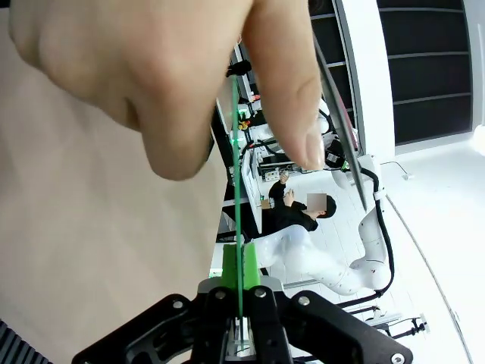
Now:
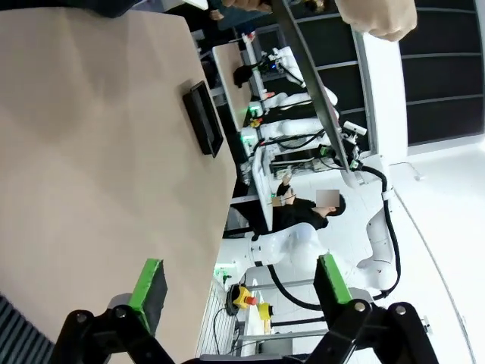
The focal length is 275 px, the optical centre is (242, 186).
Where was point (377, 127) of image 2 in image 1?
[364, 127]
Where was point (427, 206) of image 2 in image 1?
[417, 205]
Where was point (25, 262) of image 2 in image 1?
[17, 278]
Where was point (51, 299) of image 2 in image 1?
[46, 315]
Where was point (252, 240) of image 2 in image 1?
[245, 243]
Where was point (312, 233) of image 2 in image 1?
[305, 235]
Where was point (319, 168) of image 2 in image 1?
[307, 170]
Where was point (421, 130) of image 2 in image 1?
[409, 130]
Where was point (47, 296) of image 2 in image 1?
[42, 312]
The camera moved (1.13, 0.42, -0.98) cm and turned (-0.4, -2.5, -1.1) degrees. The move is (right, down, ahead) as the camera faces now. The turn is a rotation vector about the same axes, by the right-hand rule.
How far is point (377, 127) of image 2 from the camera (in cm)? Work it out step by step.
In image 1: (364, 127)
Lens distortion: too large to triangulate
Estimated depth ~ 436.7 cm
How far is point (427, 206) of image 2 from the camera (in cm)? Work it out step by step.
In image 1: (417, 205)
Lens distortion: too large to triangulate
Estimated depth ~ 339.3 cm
